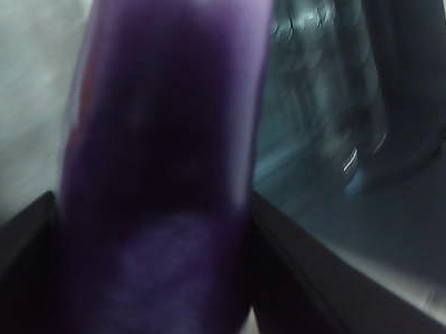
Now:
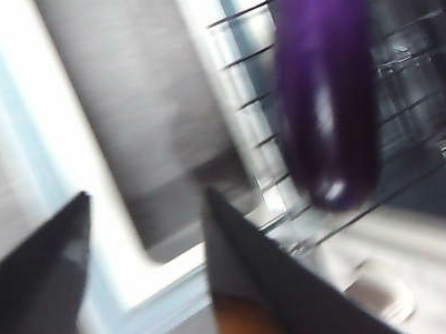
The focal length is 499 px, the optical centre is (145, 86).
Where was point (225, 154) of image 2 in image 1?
hidden
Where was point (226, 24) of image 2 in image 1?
hidden
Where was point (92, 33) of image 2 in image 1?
out of view
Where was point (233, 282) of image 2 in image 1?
on the gripper
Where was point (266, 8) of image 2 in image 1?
out of view
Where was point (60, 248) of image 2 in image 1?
on the gripper
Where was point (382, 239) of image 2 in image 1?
hidden
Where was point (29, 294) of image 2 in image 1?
on the gripper
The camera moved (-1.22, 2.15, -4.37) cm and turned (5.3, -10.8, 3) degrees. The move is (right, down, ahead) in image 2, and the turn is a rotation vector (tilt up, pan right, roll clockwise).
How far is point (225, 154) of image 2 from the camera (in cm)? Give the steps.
In image 1: hidden, so can't triangulate
Depth ~ 34.6 cm
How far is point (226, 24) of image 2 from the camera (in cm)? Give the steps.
In image 1: hidden, so can't triangulate
Depth ~ 32.1 cm
